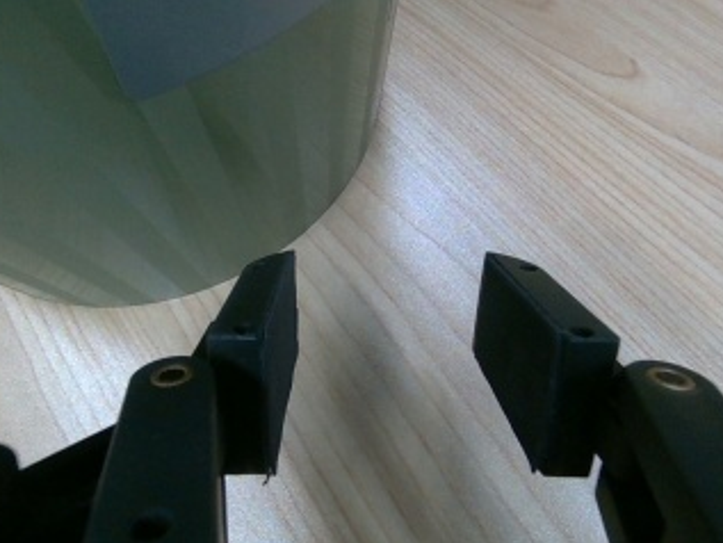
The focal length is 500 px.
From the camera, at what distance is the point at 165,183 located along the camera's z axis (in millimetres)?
96

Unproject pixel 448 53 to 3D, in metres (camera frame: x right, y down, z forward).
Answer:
(0.031, -0.078, 0.179)

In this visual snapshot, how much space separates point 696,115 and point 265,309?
0.537 feet

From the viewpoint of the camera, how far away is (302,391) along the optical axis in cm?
13.3

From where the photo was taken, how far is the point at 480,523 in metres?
0.121

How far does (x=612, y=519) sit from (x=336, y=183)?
10.7 cm

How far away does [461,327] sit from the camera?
14.0 cm

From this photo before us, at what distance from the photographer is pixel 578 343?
7.0 centimetres

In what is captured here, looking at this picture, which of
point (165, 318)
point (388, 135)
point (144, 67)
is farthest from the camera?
point (388, 135)

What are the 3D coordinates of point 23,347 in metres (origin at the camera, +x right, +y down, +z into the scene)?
(-0.098, 0.022, 0.139)

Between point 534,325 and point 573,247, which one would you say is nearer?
point 534,325

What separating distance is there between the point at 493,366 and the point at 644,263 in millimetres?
80

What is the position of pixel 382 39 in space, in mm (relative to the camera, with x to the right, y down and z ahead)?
(5, -57, 121)

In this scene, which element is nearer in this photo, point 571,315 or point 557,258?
point 571,315

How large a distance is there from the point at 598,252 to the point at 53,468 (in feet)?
0.468

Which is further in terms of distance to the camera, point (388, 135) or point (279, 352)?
point (388, 135)

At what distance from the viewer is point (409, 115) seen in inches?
6.64

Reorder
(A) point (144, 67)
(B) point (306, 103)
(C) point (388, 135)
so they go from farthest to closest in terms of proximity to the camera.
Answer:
1. (C) point (388, 135)
2. (B) point (306, 103)
3. (A) point (144, 67)

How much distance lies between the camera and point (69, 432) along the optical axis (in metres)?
0.130

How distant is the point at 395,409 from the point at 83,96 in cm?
10.0

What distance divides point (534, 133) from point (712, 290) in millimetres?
69

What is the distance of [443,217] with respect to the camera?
153 millimetres

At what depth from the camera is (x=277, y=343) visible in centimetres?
8.3
